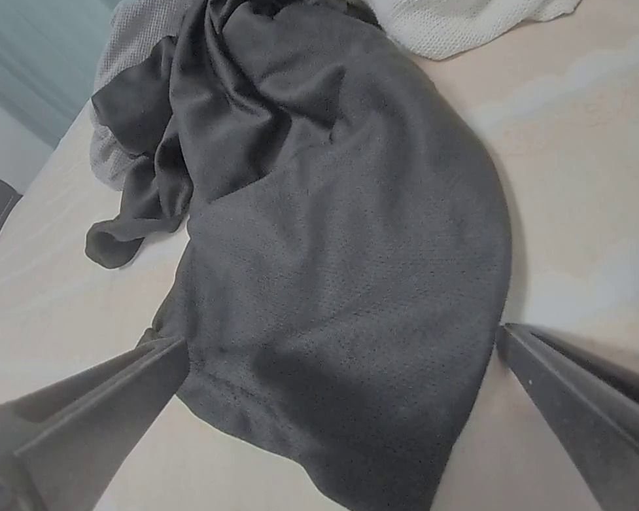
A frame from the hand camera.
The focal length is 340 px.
- In this picture, how far from the camera is the spot at pixel (366, 113)?
- 126 millimetres
- So how far away from us is the spot at pixel (281, 464) in this picture?
- 108 millimetres
- Relative to the camera, is the spot at pixel (348, 4) farther off than the spot at pixel (198, 385)?
- Yep
- ok so the spot at pixel (620, 126) and the spot at pixel (50, 63), which one is further away from the camera in this shot
- The spot at pixel (50, 63)
